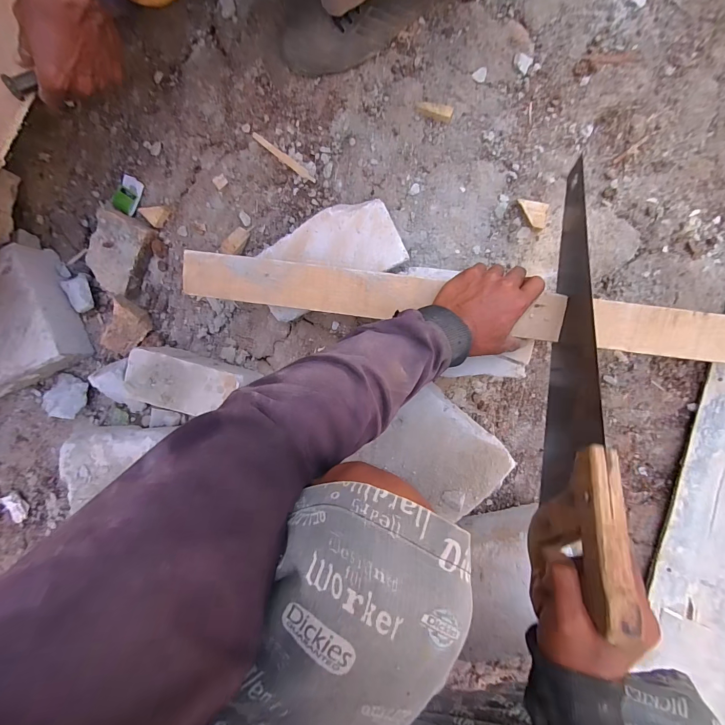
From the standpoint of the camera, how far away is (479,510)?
0.583 meters

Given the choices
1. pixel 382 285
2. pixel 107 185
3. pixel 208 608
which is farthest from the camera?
pixel 107 185

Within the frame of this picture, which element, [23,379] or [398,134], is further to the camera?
[23,379]

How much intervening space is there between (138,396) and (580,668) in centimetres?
60.0

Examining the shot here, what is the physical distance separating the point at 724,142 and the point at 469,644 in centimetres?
75.2

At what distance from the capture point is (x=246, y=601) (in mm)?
144

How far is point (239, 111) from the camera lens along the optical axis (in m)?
0.530

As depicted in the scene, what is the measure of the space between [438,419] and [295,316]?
241 millimetres

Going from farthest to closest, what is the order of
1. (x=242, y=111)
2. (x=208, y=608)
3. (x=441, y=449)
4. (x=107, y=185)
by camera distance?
1. (x=107, y=185)
2. (x=242, y=111)
3. (x=441, y=449)
4. (x=208, y=608)

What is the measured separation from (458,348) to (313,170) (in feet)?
1.201

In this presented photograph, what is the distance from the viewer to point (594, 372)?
33.1cm

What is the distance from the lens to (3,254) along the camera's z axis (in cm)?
56.1

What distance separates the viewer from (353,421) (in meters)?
0.254

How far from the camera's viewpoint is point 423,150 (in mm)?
511

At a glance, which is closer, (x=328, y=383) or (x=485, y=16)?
(x=328, y=383)

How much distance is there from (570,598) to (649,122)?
594mm

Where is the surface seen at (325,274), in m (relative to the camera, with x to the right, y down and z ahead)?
(-0.044, -0.105, 0.420)

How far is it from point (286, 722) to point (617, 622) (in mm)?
236

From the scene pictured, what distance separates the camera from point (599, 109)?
0.489m

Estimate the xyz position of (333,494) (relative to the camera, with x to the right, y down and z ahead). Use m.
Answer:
(-0.016, 0.070, 0.187)

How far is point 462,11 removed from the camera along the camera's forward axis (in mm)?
489

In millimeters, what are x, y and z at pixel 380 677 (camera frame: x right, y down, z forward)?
(7, 132, 147)

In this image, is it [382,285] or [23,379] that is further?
[23,379]
